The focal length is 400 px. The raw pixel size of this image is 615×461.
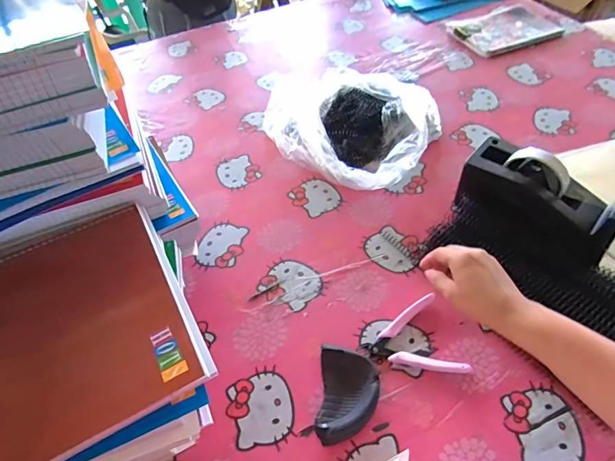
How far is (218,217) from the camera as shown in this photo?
644mm

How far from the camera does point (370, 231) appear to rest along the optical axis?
60.5 centimetres

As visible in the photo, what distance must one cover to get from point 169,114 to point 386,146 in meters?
0.462

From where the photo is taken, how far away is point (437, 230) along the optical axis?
559 mm

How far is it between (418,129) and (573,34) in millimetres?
586

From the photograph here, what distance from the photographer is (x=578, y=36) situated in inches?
36.35

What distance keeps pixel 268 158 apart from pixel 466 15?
2.220 feet

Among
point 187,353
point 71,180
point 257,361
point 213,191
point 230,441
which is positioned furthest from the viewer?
point 213,191

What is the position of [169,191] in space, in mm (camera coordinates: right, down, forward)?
(-182, -52, 524)

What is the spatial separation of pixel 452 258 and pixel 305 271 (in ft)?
0.689

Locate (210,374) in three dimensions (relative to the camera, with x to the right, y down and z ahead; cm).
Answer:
(-7.5, 11.1, 30.7)

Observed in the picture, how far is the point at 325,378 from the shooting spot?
464 millimetres

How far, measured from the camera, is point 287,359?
1.610 ft

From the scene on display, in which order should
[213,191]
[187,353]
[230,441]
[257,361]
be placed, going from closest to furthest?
[187,353], [230,441], [257,361], [213,191]

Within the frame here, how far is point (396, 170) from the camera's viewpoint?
0.610 metres

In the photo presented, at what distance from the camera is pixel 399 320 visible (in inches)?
19.90

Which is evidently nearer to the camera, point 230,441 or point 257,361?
point 230,441

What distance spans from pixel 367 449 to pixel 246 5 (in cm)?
244.5

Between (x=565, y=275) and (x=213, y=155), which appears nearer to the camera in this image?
(x=565, y=275)

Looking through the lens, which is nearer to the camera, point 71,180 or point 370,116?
point 71,180

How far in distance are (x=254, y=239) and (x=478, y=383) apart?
1.169ft

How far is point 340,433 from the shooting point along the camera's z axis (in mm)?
418

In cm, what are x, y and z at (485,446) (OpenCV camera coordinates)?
(18.7, 22.7, 41.9)
